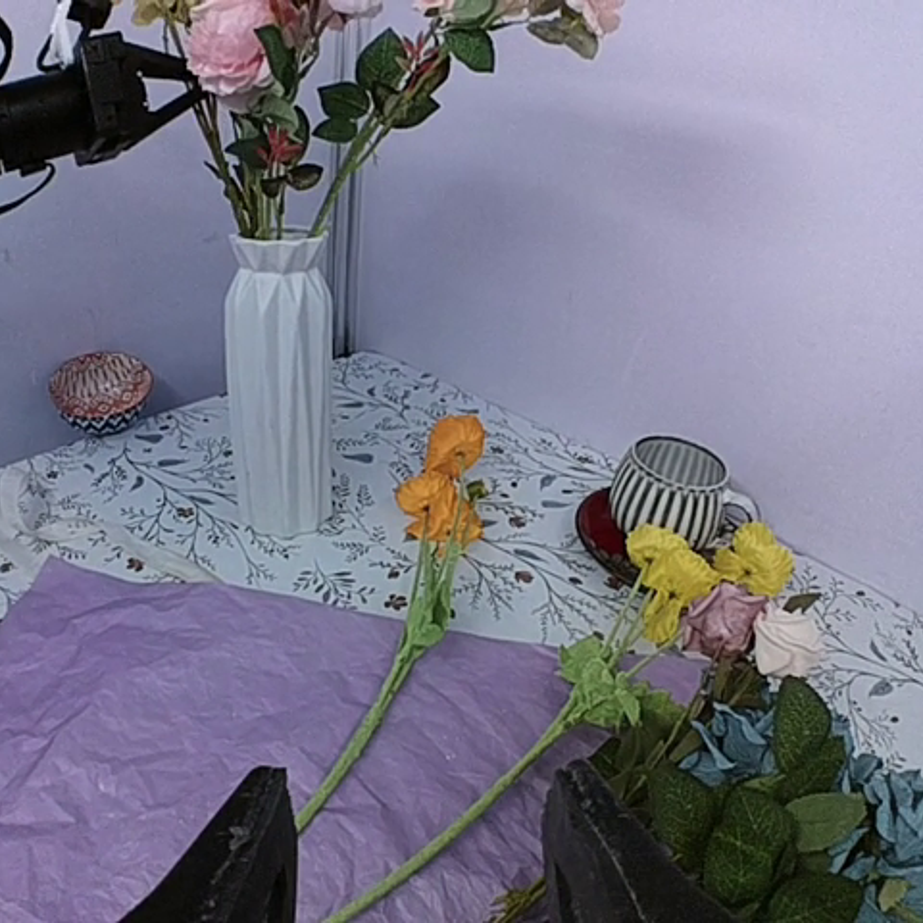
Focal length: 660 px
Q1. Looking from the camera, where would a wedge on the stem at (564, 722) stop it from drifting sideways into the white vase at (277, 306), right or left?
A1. left

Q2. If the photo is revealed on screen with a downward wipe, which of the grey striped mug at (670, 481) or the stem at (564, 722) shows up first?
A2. the grey striped mug

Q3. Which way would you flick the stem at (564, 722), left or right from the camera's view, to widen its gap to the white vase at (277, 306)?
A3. right

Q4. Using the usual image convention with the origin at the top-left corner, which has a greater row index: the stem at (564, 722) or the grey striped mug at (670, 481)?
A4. the stem

